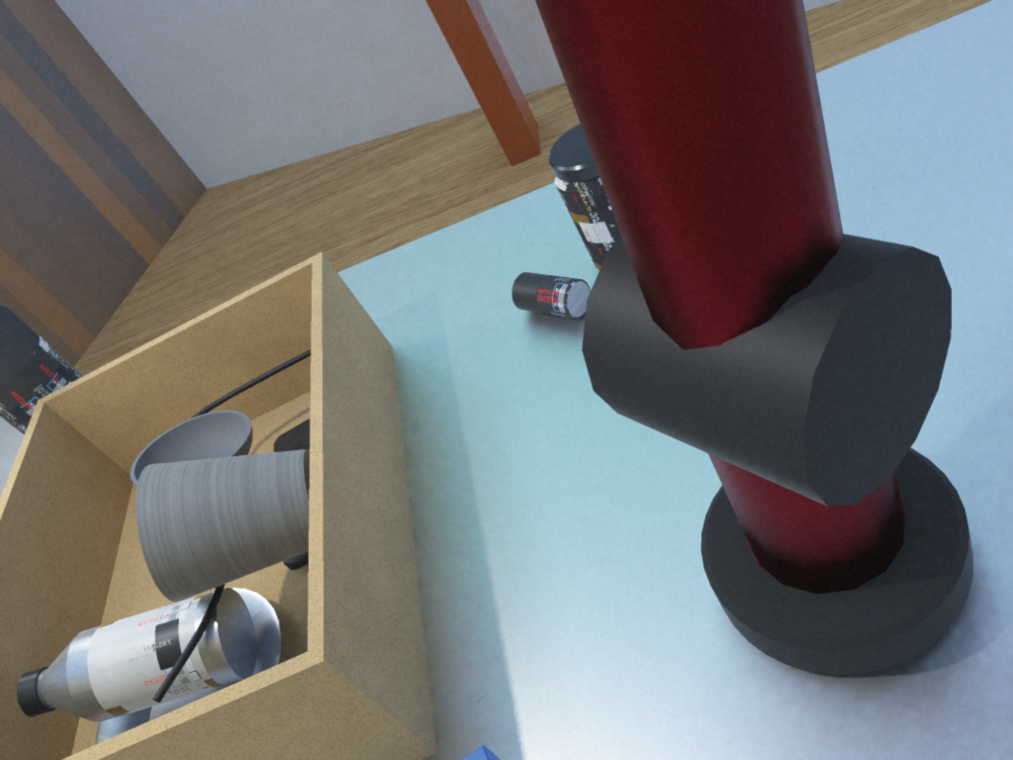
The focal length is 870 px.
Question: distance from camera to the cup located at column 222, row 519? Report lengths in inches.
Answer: approx. 20.8 inches

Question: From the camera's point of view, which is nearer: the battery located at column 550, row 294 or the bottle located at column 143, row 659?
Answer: the bottle

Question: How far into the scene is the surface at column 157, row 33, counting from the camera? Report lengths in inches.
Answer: approx. 131.8 inches

